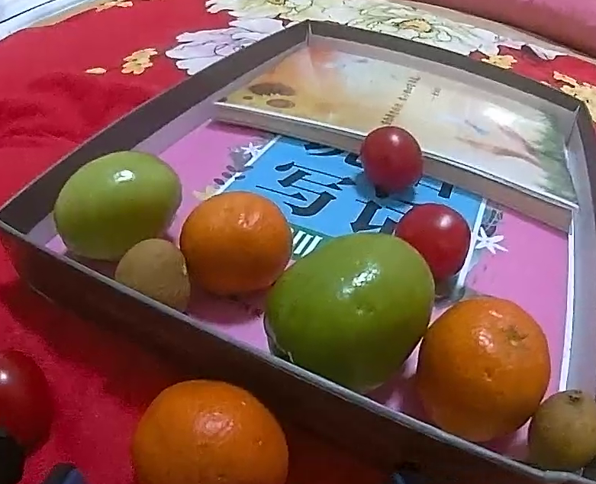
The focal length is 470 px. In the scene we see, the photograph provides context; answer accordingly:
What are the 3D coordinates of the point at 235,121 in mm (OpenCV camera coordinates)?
(-34, -69, 260)

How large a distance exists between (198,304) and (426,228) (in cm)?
8.7

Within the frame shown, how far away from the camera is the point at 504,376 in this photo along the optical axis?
110 mm

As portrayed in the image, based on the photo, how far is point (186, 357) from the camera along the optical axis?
0.13 metres

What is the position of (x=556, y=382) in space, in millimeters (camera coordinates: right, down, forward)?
(95, 45, 146)

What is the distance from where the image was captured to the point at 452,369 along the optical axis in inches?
4.57

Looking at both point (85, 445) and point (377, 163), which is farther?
point (377, 163)

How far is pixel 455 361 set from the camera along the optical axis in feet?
0.38

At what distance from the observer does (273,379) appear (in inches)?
4.52

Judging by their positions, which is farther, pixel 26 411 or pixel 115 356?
pixel 115 356

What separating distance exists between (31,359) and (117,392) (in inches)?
1.23

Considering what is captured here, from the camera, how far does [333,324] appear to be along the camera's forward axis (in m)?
0.11

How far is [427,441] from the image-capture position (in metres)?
0.10

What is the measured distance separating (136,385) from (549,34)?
0.70 meters

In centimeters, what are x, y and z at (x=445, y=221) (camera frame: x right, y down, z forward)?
(5.4, -0.9, 16.8)

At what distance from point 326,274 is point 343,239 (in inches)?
0.66

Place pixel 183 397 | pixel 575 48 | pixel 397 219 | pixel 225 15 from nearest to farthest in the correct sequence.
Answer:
pixel 183 397
pixel 397 219
pixel 225 15
pixel 575 48

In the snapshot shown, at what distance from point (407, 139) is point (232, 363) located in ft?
0.45

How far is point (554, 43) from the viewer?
55.8 centimetres

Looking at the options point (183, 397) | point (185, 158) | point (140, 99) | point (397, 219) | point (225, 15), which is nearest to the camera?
point (183, 397)

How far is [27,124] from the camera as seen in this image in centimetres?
29.5

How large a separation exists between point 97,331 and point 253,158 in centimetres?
12.1

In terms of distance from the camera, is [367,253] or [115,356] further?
[115,356]
